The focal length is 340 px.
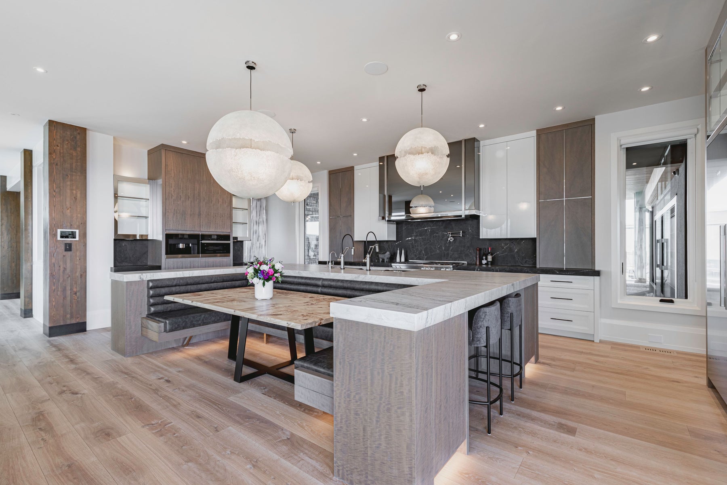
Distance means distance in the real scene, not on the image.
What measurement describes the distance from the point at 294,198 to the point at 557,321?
3.60 metres

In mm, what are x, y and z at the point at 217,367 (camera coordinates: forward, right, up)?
(3217, -1374, -1169)

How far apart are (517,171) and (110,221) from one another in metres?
5.99

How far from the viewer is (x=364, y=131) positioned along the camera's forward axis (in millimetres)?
4848

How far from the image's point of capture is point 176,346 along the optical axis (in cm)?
389

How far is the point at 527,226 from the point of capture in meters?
4.83

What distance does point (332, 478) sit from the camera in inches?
65.7

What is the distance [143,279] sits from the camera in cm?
354

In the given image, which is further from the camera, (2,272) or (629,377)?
(2,272)

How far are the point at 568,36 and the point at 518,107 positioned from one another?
138 centimetres

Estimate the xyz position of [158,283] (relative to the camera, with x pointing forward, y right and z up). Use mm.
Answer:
(3619, -2160, -437)

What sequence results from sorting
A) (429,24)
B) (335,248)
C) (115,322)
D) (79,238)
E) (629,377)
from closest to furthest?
(429,24) < (629,377) < (115,322) < (79,238) < (335,248)

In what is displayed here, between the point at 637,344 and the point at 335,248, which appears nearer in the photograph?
the point at 637,344

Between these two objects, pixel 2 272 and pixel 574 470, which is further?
pixel 2 272

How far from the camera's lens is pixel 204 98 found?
375cm

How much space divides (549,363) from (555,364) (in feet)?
0.21

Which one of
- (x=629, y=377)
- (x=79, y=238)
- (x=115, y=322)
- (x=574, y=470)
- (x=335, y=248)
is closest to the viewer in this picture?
(x=574, y=470)

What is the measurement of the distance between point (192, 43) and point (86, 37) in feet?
2.62

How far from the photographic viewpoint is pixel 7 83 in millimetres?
3383

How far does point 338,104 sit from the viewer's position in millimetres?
3938

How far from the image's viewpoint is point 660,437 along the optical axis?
6.66 ft

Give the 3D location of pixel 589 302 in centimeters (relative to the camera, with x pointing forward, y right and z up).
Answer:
(415, 274, -72)

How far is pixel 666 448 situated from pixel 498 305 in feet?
3.86
